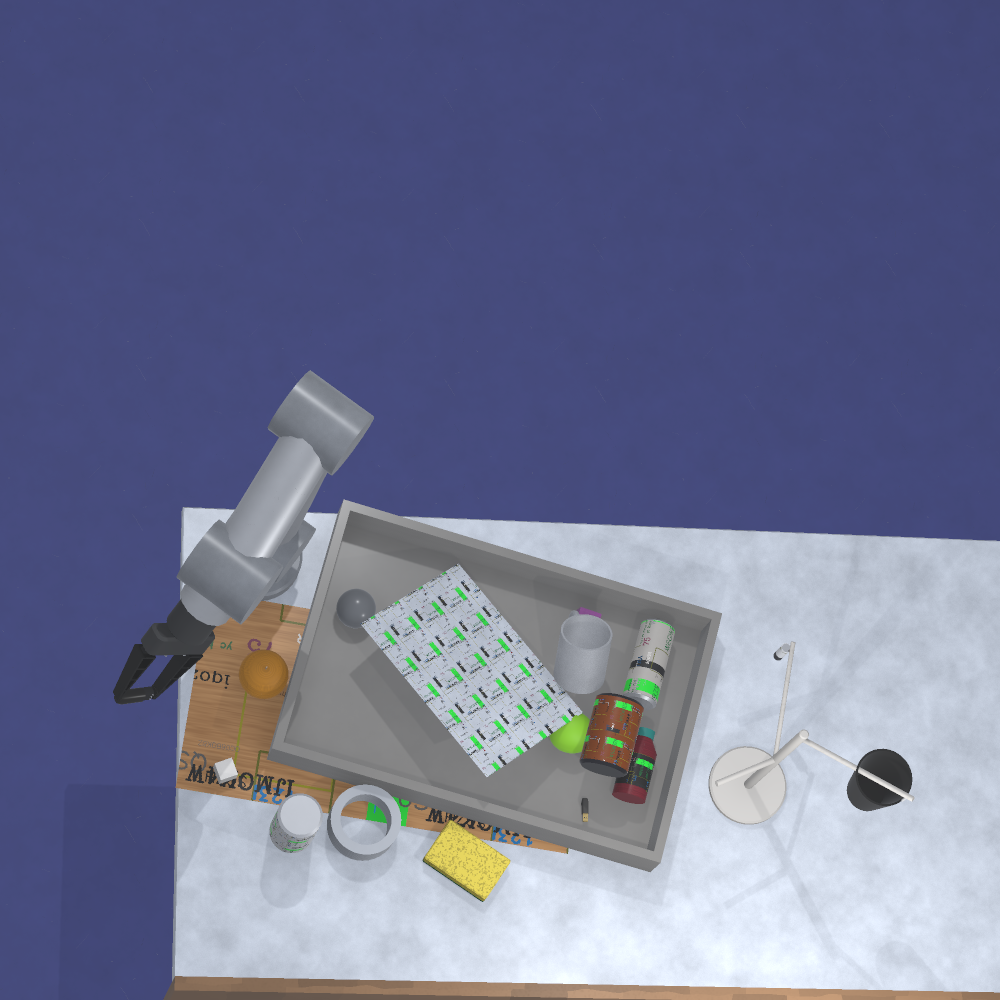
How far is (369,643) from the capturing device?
5.24m

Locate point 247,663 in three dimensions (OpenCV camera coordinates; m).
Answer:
(-0.374, 0.242, 5.144)

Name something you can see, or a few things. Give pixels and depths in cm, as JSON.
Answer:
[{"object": "sponge", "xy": [466, 860], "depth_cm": 514.5}]

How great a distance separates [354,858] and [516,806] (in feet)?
0.85

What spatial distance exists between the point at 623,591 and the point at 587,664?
154 mm

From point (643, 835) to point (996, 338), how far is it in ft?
5.25

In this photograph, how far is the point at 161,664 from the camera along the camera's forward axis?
5.97 meters

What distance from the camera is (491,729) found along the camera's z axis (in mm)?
5128

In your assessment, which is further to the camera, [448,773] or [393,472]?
[393,472]

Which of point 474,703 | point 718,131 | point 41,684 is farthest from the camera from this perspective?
point 718,131

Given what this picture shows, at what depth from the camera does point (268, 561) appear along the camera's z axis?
15.584 ft

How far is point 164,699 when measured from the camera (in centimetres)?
595.8

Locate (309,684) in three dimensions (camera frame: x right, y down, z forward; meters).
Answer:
(-0.286, 0.277, 5.207)

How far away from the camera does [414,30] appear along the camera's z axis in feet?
21.00

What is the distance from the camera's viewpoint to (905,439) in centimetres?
632.9

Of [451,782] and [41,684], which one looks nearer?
[451,782]

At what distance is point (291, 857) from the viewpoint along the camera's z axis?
201.95 inches

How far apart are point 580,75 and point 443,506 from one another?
88.4 cm
